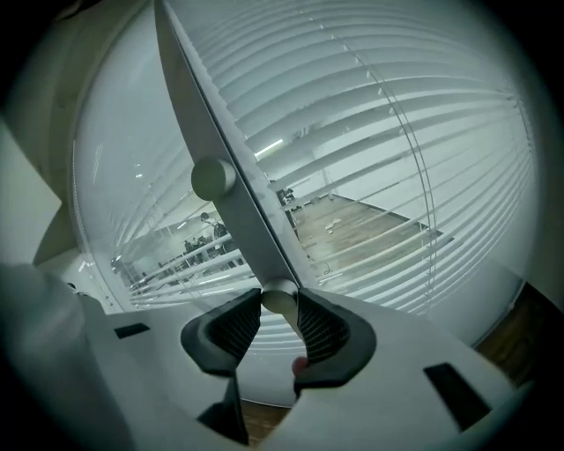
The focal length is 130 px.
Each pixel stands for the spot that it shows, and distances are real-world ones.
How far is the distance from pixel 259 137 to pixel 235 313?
0.449ft

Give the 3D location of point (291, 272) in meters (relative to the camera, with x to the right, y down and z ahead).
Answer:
(0.008, 0.040, 0.105)

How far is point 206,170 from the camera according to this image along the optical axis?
0.272 feet

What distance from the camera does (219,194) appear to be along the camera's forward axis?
0.09 metres

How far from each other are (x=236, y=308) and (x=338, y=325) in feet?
0.19

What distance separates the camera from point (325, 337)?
6.1 centimetres

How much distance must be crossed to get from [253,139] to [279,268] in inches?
4.78

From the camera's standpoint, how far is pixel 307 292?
0.09 m

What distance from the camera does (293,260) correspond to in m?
0.11

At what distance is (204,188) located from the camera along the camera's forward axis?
8.7cm

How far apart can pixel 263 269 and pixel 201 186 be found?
0.266 feet

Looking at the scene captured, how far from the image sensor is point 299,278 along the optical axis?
106 millimetres

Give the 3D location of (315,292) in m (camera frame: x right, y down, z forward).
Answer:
(0.024, 0.050, 0.087)

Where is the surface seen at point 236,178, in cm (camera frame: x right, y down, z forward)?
(-3.4, -3.4, 9.5)

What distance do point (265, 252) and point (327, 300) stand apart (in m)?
0.06

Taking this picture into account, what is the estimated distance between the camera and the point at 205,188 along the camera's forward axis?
0.09 metres

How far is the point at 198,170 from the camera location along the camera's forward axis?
0.274ft
